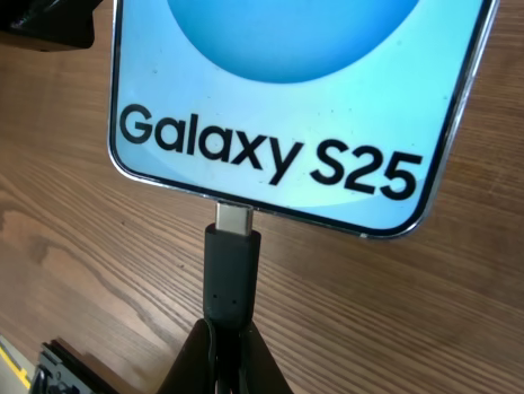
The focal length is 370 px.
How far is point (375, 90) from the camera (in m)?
0.06
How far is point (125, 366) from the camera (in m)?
0.44
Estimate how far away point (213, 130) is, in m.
0.07
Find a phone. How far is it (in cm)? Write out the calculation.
Location: (289, 101)
Endpoints: (109, 119), (459, 119)
Size in pixels = 459 − 109 = 350 px
Actual size ≈ 6.9 cm
Distance from the camera = focal length × actual size ÷ size in pixels = 370 × 6.9 ÷ 350 = 7.3 cm
